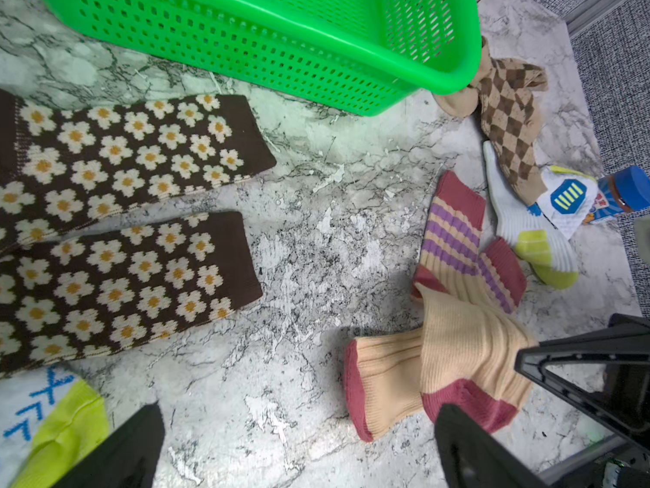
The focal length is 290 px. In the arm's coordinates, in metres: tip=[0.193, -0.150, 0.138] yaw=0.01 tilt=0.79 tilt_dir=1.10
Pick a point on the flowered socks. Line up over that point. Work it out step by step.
Flowered socks: at (103, 169)
Where the gripper would land: (219, 365)
Offset right in the image ≈ -0.086 m
Offset up in the image ≈ 0.125 m
Image right, in the arm's axes = (cos(yaw), sin(yaw)) = (cos(0.01), sin(0.01)) = (1.000, 0.010)
Image up, in the arm's axes = (-sin(yaw), cos(yaw)) = (-0.010, 1.000)
Move = offset right * image right + offset up * image up = -0.086 * (1.000, 0.010) + 0.125 * (-0.010, 1.000) = (-0.087, 0.124) m
Goal = tip + move = (0.193, -0.150) + (-0.087, 0.124) = (0.106, -0.026) m
Distance to move = sqrt((-0.087)^2 + 0.124^2) = 0.151 m
Lined up before moving (within 0.02 m)? 0.151 >= 0.02, so no
